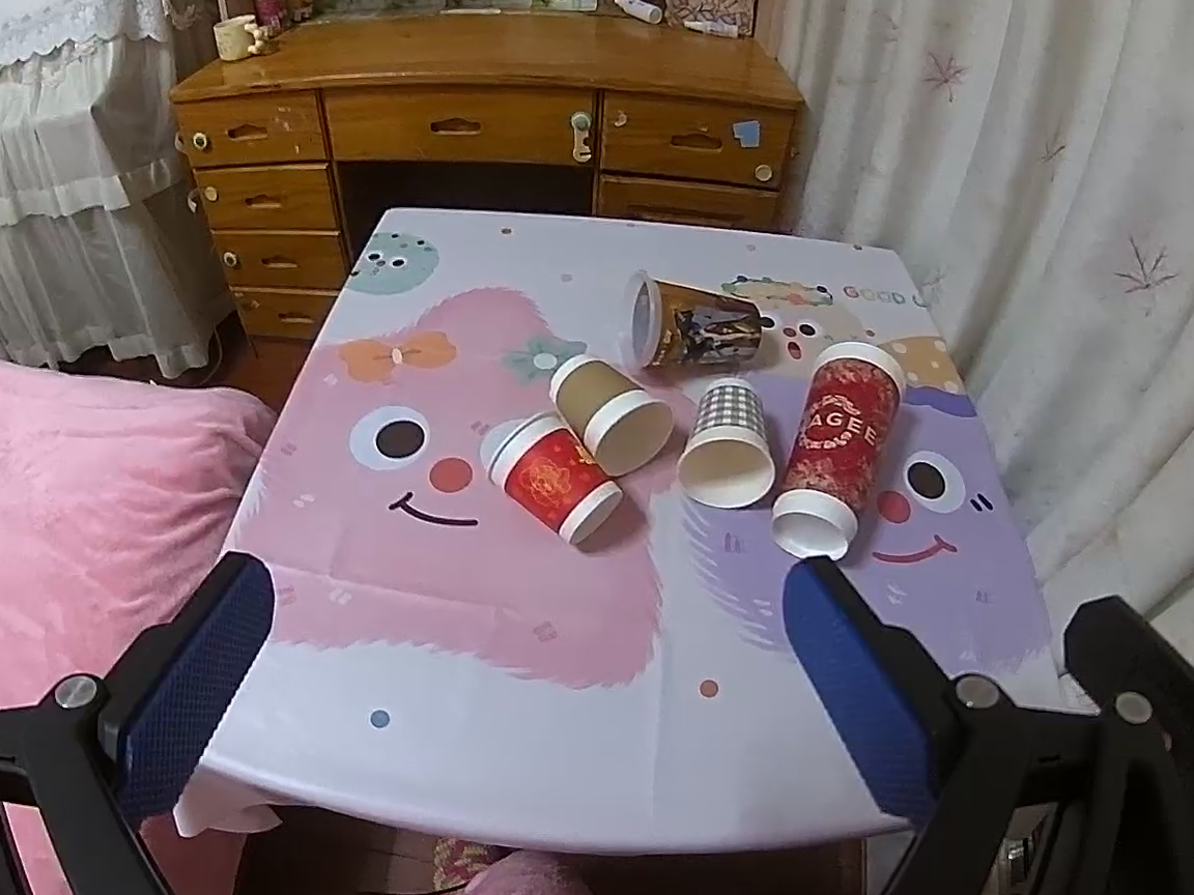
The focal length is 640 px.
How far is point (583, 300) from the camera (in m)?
0.681
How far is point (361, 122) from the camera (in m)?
1.118
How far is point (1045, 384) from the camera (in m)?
0.448
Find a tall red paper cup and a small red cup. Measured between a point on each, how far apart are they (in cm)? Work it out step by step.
Tall red paper cup: at (850, 410), depth ≈ 46.1 cm
Small red cup: at (539, 462), depth ≈ 45.0 cm
Difference across the image ≈ 24.9 cm
Depth difference = 46.1 - 45.0 = 1.1 cm
Total distance = sqrt(difference across the image^2 + depth difference^2) = sqrt(24.9^2 + 1.1^2) = 24.9 cm
